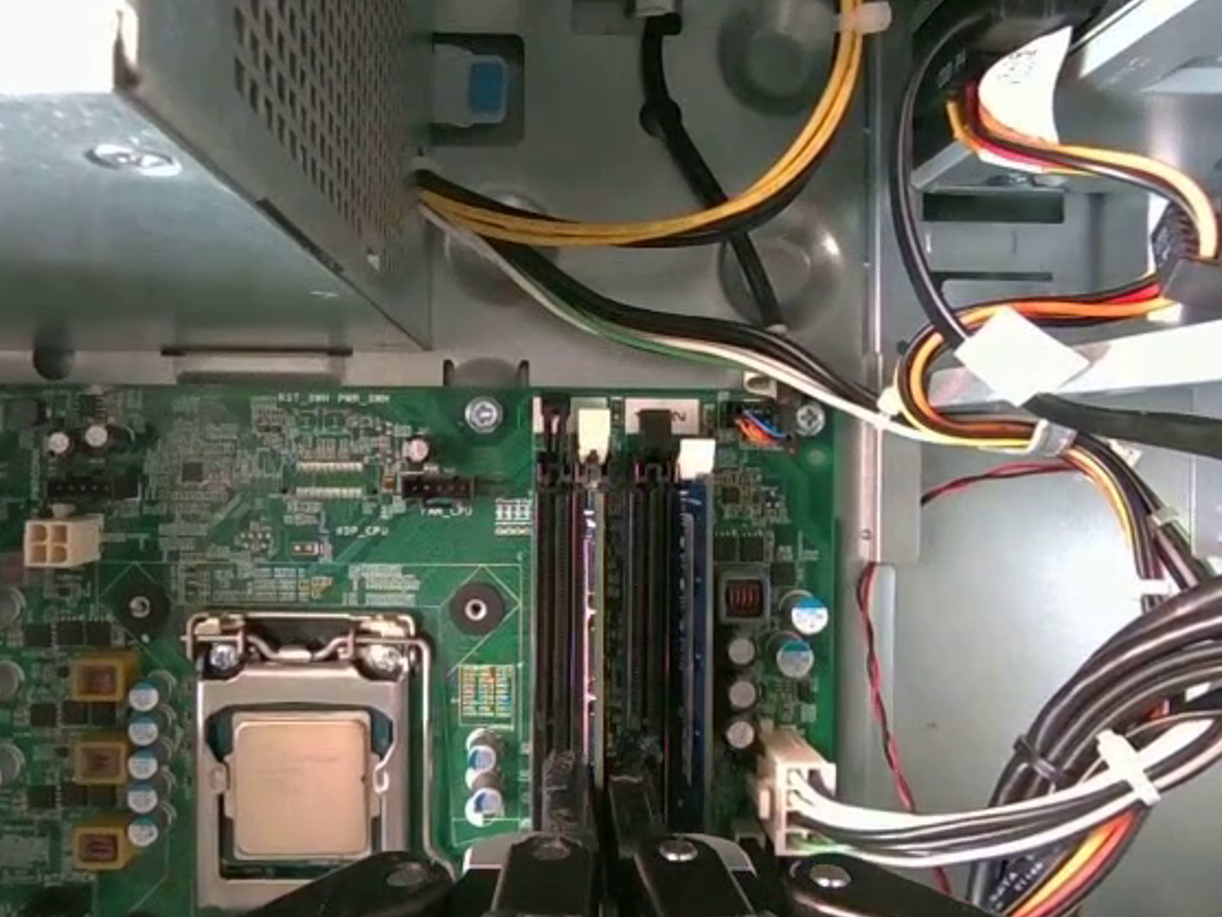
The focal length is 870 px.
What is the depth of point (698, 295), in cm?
20.2
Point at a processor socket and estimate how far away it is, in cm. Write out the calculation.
Location: (301, 757)
Edges: (299, 714), (299, 861)
Size in the image = 861 - 714 = 147 px
True size ≈ 3.2 cm
Depth = focal length × true size / size in the image = 870 × 3.2 / 147 = 18.9 cm
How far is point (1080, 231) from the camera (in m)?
0.20
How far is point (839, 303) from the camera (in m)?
0.20
